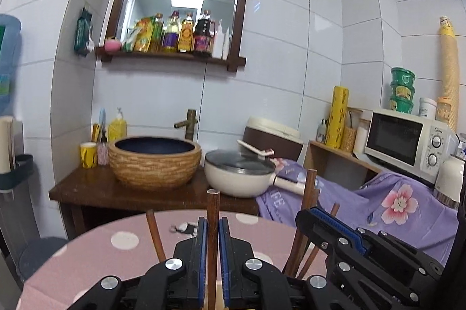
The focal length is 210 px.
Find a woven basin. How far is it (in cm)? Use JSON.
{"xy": [148, 163], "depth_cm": 66.5}
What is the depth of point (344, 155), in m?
0.91
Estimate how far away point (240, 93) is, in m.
1.07
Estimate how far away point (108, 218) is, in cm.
76.8
